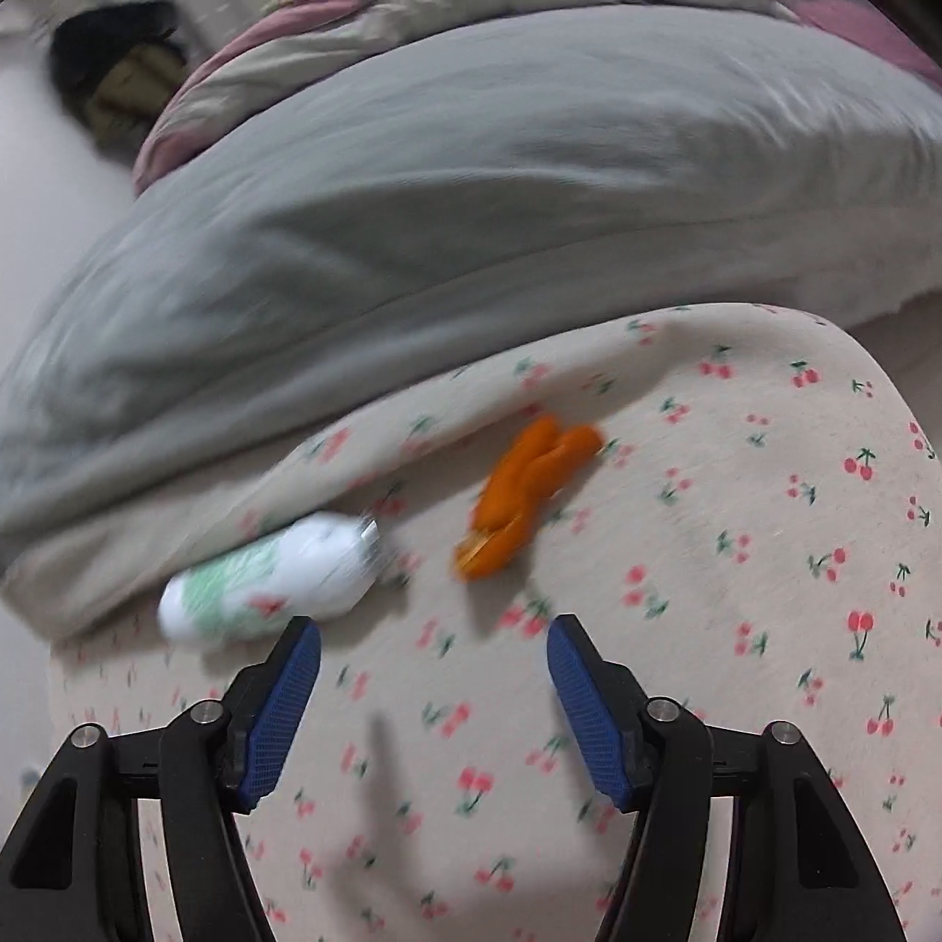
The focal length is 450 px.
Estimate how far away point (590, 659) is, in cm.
9.0
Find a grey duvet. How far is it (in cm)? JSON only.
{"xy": [433, 218], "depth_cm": 13.1}
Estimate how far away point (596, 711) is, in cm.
7.8
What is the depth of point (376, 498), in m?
0.182
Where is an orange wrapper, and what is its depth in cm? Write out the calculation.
Location: (523, 493)
Opposite edges: (490, 474), (540, 512)
Size in the image = √((540 - 490)² + (512 - 474)²) = 63 px
Physical size ≈ 2.1 cm
Depth = focal length × physical size / size in the image = 450 × 2.1 / 63 = 15.0 cm
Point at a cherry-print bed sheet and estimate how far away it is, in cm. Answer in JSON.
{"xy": [759, 580], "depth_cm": 11.9}
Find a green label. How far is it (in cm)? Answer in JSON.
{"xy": [214, 592], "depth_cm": 15.3}
